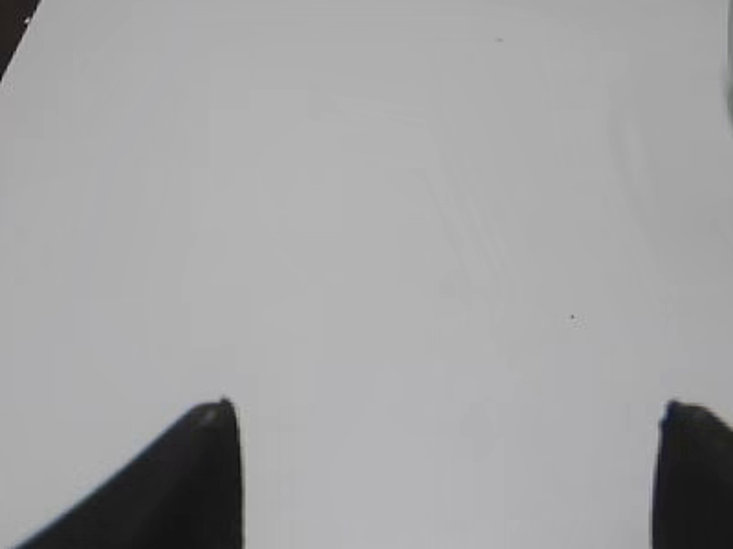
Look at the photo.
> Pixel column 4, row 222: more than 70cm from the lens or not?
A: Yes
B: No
B
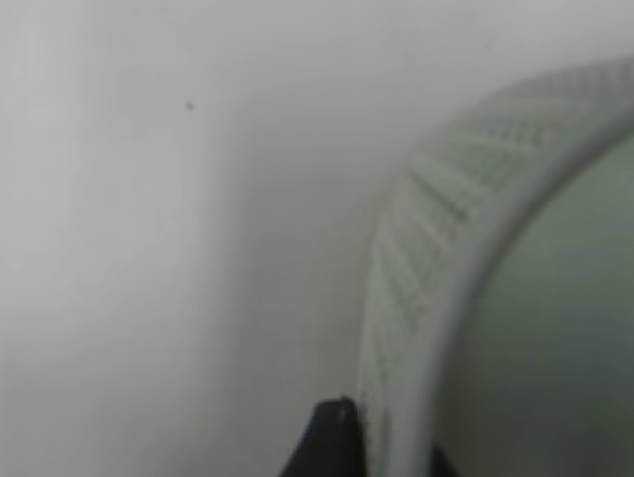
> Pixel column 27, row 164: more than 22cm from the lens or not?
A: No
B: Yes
A
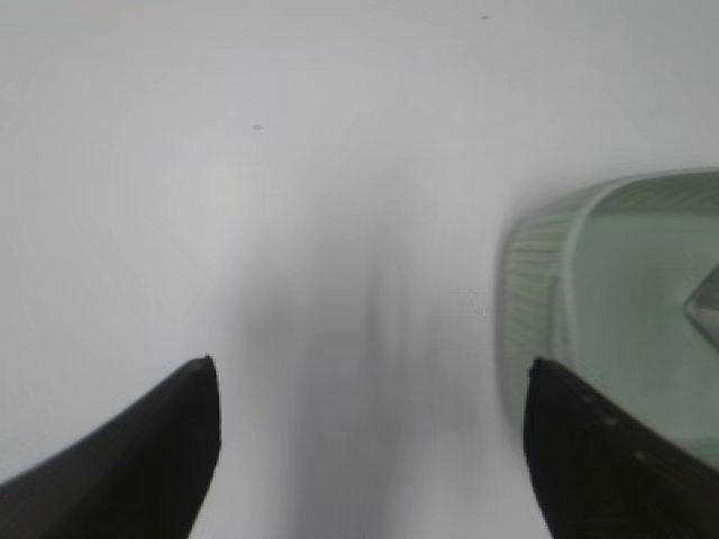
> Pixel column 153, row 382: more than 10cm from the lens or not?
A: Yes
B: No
A
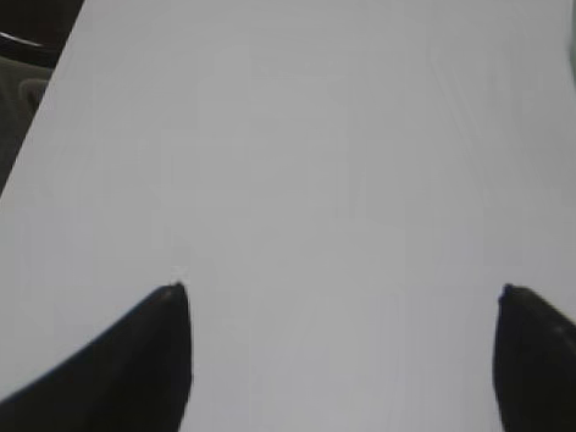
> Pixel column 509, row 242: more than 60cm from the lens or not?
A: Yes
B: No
B
